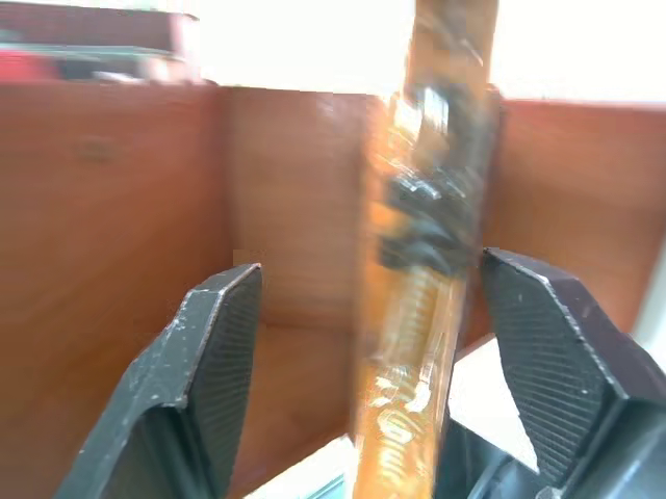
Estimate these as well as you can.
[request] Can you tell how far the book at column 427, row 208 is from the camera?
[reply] 8.9 centimetres
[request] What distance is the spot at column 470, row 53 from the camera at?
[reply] 8.4 centimetres
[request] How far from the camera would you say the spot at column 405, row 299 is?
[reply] 9.5 centimetres
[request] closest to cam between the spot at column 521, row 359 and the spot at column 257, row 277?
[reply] The spot at column 521, row 359
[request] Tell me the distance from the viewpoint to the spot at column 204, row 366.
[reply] 6.7 centimetres
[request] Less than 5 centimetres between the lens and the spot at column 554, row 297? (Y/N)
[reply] N
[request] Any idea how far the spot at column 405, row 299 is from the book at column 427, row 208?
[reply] 2.2 centimetres
